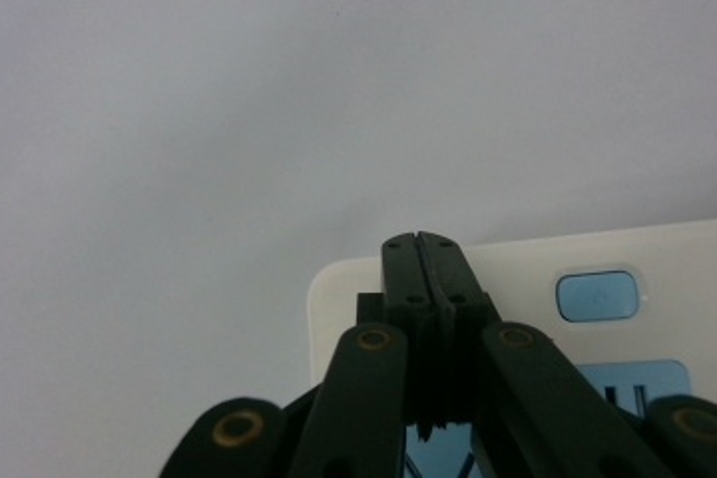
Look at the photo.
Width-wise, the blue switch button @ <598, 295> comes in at 1.2 centimeters.
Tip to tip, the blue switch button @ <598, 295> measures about 1.9 centimeters.
